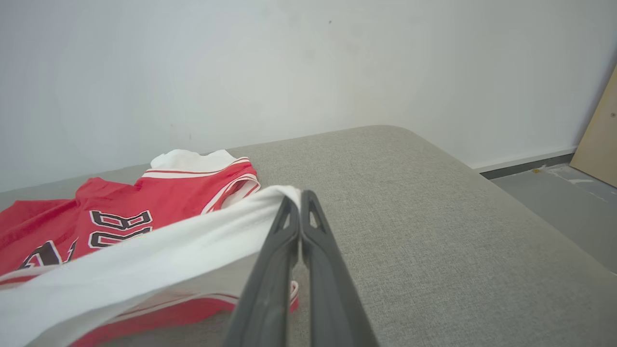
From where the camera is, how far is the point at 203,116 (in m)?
0.590

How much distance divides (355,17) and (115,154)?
0.686 m

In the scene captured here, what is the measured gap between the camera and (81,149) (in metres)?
0.575

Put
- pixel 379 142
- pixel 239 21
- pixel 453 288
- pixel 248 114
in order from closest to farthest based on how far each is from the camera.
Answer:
pixel 453 288 < pixel 379 142 < pixel 239 21 < pixel 248 114

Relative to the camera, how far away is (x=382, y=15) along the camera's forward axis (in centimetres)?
54.3

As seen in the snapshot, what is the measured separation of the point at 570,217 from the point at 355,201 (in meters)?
0.811

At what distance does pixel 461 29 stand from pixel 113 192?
2.728 ft

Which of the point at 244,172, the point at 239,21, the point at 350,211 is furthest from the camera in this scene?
the point at 239,21

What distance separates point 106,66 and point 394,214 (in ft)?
2.190

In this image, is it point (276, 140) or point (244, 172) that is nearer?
point (244, 172)

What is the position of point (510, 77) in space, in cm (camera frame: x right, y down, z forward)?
(61.1, -34.9, 69.0)

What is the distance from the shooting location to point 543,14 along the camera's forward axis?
610 mm

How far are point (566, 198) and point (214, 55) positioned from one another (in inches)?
44.03

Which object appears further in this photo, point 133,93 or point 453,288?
point 133,93

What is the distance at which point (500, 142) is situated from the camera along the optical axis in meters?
0.805

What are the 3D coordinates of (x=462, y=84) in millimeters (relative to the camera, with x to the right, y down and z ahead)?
(442, -312, 671)

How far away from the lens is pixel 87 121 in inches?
21.51

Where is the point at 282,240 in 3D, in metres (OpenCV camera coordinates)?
(-0.009, 0.016, 0.077)

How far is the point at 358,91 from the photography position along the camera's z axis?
0.625 m

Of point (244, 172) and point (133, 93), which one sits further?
point (133, 93)

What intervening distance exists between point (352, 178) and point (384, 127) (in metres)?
0.250

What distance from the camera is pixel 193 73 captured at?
539 mm

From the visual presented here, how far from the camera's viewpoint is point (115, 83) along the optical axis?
20.50 inches
